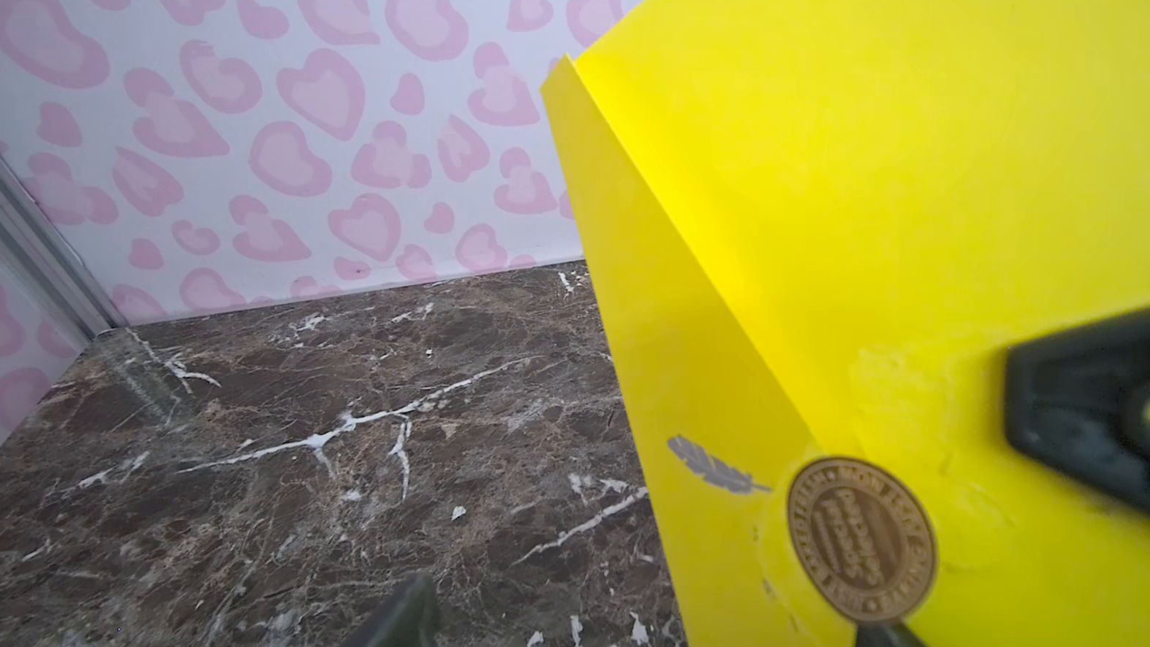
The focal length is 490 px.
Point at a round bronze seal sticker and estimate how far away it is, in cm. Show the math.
Position in the image: (859, 540)
Edge pixels: (801, 562), (923, 512)
Span in the image = sqrt((923 - 801)^2 + (562 - 512)^2) = 132 px
Real span ≈ 2.1 cm
Distance from the camera = focal length * real span / span in the image = 490 * 2.1 / 132 = 7.8 cm
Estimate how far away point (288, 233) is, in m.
0.52
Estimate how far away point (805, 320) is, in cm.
7.9
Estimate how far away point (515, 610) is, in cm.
30.0
